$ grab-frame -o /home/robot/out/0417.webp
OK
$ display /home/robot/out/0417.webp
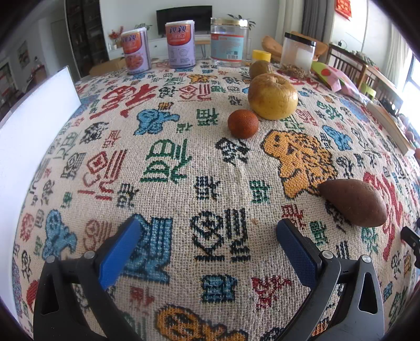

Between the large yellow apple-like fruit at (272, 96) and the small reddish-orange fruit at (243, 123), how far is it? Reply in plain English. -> The straight-line distance between the small reddish-orange fruit at (243, 123) and the large yellow apple-like fruit at (272, 96) is 5.2 cm.
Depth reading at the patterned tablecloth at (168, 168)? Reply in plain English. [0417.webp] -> Along the camera's viewing axis, the patterned tablecloth at (168, 168) is 14.4 cm out.
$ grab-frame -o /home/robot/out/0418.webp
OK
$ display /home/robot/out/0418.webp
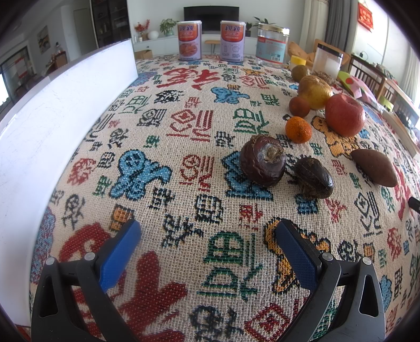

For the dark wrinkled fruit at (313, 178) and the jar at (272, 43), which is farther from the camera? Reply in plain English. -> In terms of distance to the camera, between the dark wrinkled fruit at (313, 178) and the jar at (272, 43) the larger belongs to the jar.
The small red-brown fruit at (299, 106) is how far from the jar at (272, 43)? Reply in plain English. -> The 3D distance between the jar at (272, 43) and the small red-brown fruit at (299, 106) comes to 27.2 cm.
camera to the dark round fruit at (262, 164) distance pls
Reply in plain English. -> The camera depth at the dark round fruit at (262, 164) is 12.1 cm.
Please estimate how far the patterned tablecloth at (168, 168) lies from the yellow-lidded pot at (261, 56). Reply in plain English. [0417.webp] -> distance from the patterned tablecloth at (168, 168) to the yellow-lidded pot at (261, 56) is roughly 35.4 cm
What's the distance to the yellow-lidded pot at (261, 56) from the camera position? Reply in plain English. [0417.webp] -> The yellow-lidded pot at (261, 56) sits 29.6 cm from the camera.
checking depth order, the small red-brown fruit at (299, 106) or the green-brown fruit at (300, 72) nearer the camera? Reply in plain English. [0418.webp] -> Comparing the small red-brown fruit at (299, 106) and the green-brown fruit at (300, 72), the smaller distance from the camera belongs to the small red-brown fruit.
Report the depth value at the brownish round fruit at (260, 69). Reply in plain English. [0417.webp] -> The camera is separated from the brownish round fruit at (260, 69) by 24.1 cm.
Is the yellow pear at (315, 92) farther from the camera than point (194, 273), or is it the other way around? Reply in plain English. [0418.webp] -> Looking at the yellow pear at (315, 92) and point (194, 273), the one further back is the yellow pear at (315, 92).
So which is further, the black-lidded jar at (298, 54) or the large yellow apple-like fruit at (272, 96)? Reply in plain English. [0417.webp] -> Depth comparison of the black-lidded jar at (298, 54) and the large yellow apple-like fruit at (272, 96): the farther is the black-lidded jar.
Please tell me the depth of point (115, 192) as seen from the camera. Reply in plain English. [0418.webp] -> Point (115, 192) sits 12.8 cm from the camera.
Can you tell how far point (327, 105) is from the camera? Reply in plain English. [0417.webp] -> Measured from the camera, point (327, 105) is 23.9 cm away.
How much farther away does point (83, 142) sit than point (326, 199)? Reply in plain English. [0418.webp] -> Relative to the camera, point (83, 142) is deeper than point (326, 199) by 5.0 cm.
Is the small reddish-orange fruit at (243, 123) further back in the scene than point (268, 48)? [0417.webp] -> No.
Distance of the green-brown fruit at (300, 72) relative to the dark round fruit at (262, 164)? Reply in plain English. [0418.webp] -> The straight-line distance between the dark round fruit at (262, 164) and the green-brown fruit at (300, 72) is 31.7 cm.
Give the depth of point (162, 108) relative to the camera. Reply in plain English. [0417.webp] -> The photo places point (162, 108) at a depth of 20.5 cm.
